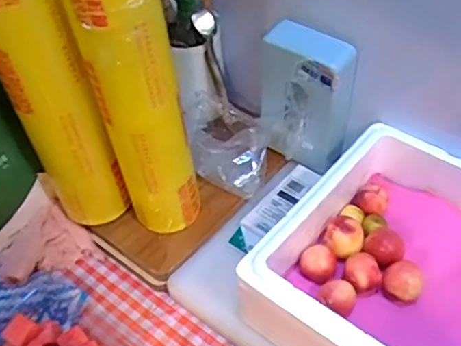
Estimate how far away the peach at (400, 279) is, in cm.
62.3
